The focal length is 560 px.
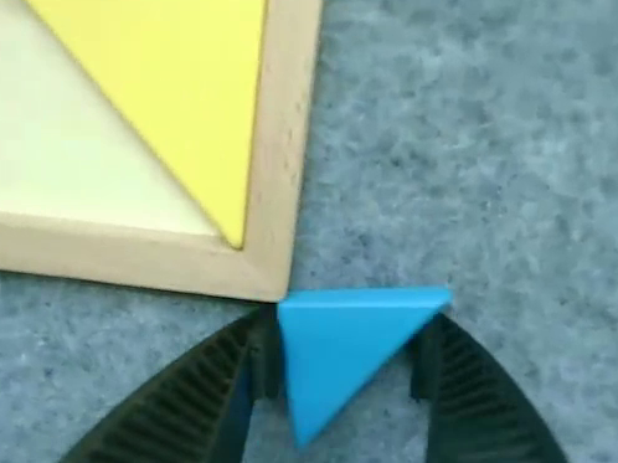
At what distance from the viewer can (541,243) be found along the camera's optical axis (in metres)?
0.11

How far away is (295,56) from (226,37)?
12 millimetres

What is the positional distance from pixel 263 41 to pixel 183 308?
0.194ft

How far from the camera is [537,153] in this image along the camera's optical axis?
10.4cm

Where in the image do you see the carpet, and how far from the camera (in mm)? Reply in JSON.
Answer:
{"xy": [524, 108], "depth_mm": 102}

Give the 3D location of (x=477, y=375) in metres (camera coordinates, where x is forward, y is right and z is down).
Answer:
(0.099, 0.030, 0.025)

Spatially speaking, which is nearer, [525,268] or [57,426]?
[525,268]

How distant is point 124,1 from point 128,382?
81 millimetres

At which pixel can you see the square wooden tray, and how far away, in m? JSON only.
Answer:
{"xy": [295, 108], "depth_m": 0.097}

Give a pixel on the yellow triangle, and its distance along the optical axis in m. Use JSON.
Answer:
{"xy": [150, 47], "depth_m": 0.096}

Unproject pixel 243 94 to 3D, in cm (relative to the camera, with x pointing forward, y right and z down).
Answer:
(9.7, -1.1, -2.4)

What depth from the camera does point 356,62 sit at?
0.10m

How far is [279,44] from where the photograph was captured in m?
0.09

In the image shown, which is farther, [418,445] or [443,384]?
[418,445]

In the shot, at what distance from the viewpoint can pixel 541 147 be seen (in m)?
0.10

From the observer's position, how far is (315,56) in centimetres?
9.7

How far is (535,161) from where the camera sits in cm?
10.5

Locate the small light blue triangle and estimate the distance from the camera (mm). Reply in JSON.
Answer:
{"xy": [346, 333], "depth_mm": 107}

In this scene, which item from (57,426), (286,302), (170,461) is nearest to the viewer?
(170,461)

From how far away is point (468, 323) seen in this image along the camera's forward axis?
11.6cm

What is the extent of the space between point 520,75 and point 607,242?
0.121ft
